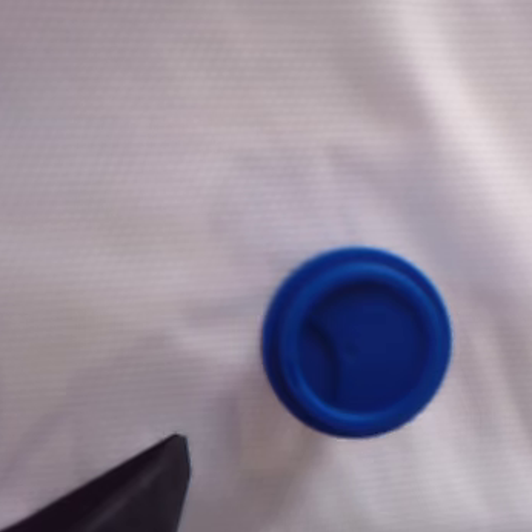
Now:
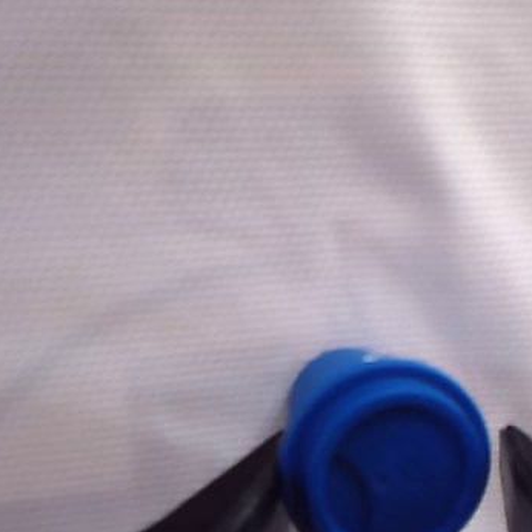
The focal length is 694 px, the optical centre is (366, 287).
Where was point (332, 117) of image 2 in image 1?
[326, 50]
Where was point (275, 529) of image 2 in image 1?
on the gripper
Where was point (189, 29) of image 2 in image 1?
out of view
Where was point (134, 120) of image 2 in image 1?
[149, 50]
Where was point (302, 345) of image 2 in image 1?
[301, 259]
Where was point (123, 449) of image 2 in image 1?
[140, 352]
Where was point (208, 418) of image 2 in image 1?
[216, 325]
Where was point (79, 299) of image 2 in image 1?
[100, 211]
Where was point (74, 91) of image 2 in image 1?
[97, 23]
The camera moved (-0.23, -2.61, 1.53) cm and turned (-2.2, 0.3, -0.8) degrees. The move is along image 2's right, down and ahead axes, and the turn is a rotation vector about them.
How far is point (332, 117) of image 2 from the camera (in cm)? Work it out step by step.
Same point in image 1: (326, 50)
Lens distortion: small
With the camera's turn undone = (326, 50) rotated by (2.2, -0.3, 0.8) degrees = (325, 19)
Shift in y = 19 - 117 = -98 px
Pixels from centre = 19 - 287 = -268 px
Depth = (focal length * move down - pixels from centre * move ahead) / shift = (694 * (-2.61) - (-268) * 1.53) / (-98) = (-1811.34 - (-410.04)) / (-98) = -1401.3 / (-98) = 14.3 cm
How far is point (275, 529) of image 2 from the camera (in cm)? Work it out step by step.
Same point in image 1: it moves with the camera, so can't triangulate
Estimated depth ≈ 11.5 cm
